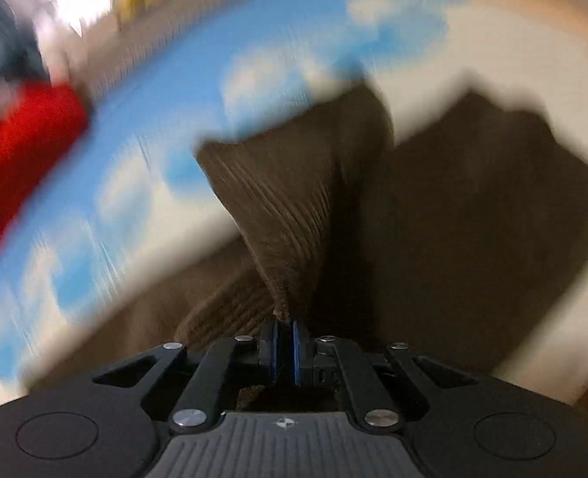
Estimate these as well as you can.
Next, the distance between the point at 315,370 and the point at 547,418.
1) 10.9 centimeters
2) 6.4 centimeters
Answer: 2
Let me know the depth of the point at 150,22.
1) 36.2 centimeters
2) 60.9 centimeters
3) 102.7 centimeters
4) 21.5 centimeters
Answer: 3
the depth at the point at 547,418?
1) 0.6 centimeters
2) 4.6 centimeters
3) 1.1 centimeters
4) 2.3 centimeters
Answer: 2
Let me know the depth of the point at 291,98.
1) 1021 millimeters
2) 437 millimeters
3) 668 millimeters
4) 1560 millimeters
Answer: 2
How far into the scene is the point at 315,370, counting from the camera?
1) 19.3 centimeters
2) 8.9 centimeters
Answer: 2
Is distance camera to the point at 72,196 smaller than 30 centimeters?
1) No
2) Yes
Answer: 1
